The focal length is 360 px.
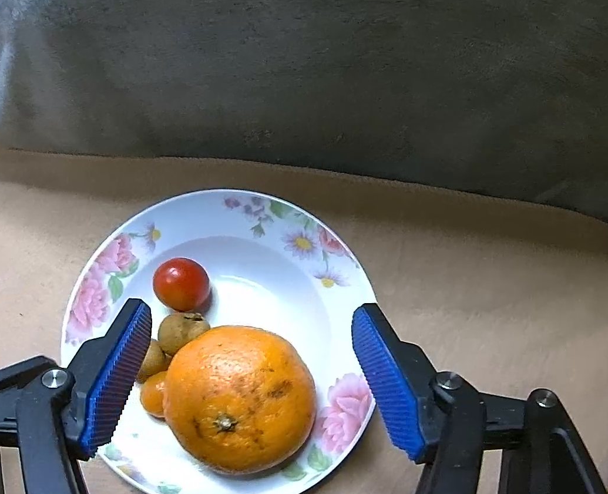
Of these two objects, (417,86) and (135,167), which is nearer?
(417,86)

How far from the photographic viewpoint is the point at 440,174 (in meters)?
0.205

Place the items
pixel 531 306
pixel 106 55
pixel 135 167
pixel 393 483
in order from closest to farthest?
pixel 106 55 → pixel 393 483 → pixel 531 306 → pixel 135 167

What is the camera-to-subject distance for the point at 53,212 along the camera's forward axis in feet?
0.775

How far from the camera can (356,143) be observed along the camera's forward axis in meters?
0.193

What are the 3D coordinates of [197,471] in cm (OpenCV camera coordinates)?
(-5.0, 11.9, 15.7)

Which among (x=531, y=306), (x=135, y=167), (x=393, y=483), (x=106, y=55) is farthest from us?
(x=135, y=167)

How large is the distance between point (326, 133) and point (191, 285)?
10.9cm

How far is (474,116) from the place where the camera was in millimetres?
156

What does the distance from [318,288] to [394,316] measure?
4.7 centimetres

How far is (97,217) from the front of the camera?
0.232m

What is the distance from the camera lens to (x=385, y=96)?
0.157 m

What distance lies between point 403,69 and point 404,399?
0.129 metres

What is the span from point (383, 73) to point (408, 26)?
28 millimetres

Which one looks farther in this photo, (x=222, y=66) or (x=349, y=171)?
(x=349, y=171)

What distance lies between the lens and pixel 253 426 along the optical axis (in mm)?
133

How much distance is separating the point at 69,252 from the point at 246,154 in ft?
0.487

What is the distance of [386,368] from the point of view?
9.0 cm

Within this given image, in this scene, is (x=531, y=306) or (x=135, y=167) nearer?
(x=531, y=306)

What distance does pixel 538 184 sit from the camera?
0.190 meters

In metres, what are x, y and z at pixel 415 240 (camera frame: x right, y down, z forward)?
(0.067, -0.003, 0.211)

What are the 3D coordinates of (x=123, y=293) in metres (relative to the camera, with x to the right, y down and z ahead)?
(-0.106, 0.029, 0.196)

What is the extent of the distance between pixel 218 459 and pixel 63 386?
92mm
